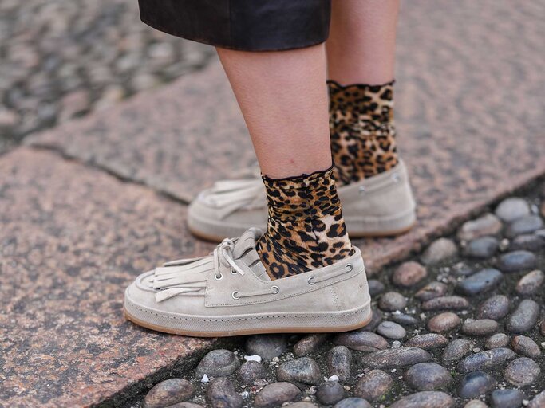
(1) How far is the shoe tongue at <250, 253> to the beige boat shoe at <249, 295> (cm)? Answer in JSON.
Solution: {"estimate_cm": 4.7}
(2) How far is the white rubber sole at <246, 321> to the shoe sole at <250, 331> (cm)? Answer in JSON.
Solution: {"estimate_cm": 1.4}
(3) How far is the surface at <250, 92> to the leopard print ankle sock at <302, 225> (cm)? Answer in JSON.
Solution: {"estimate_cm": 16.5}
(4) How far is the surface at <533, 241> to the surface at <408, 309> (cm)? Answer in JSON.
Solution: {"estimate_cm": 21.1}
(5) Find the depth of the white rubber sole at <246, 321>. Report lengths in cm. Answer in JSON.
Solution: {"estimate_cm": 128.2}
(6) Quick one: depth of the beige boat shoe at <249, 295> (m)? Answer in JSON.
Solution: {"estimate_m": 1.271}
